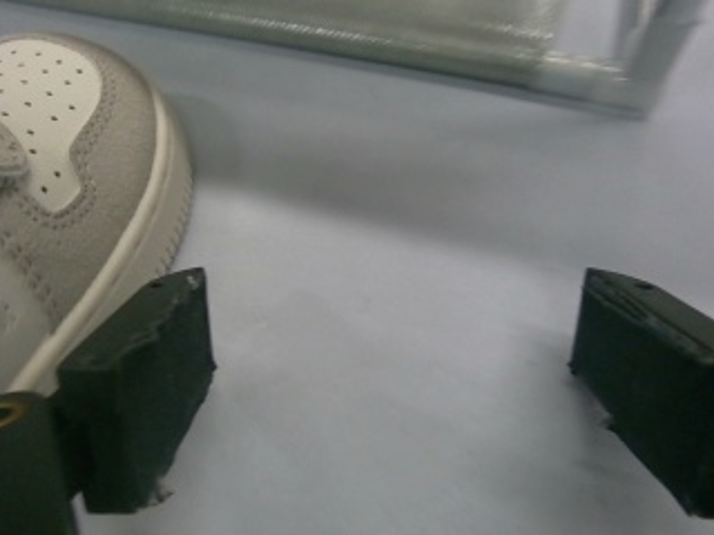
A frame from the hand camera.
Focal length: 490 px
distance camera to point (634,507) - 9 centimeters
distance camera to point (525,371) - 11 centimeters
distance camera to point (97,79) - 12 centimeters
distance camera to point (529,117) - 15 centimeters
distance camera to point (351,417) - 11 centimeters
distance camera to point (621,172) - 13 centimeters
